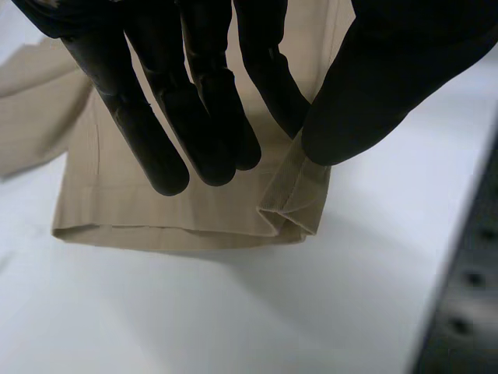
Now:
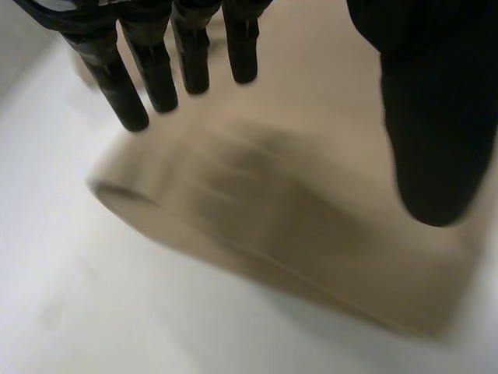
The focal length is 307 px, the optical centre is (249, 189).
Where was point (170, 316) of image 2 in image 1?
[117, 250]
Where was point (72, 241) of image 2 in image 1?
[27, 207]
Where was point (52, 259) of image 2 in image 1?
[9, 225]
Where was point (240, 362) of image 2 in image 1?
[172, 271]
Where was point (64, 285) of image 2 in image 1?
[22, 243]
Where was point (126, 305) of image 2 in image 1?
[80, 248]
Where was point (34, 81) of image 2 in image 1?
out of view
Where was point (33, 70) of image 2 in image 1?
out of view
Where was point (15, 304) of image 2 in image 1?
out of view
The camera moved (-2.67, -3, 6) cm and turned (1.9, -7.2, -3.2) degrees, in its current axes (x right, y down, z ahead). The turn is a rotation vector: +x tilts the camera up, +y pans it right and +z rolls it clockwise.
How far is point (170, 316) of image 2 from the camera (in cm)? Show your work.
Match in image 1: (117, 250)
Lens distortion: small
Without the rotation = (117, 250) rotated by (-1.9, 7.2, 3.2) degrees = (157, 252)
Shift in y = 252 - 316 = -64 px
Pixels from centre = 252 - 189 = 63 px
Depth = (focal length * move down - pixels from centre * move ahead) / shift = (307 * (-3) - 63 * 6) / (-64) = (-921 - 378) / (-64) = -1299 / (-64) = 20.3 cm
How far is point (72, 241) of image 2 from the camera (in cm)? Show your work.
Match in image 1: (27, 207)
Lens distortion: small
Without the rotation = (27, 207) rotated by (-1.9, 7.2, 3.2) degrees = (80, 205)
Shift in y = 205 - 241 = -36 px
Pixels from centre = 205 - 189 = 16 px
Depth = (focal length * move down - pixels from centre * move ahead) / shift = (307 * (-3) - 16 * 6) / (-36) = (-921 - 96) / (-36) = -1017 / (-36) = 28.2 cm
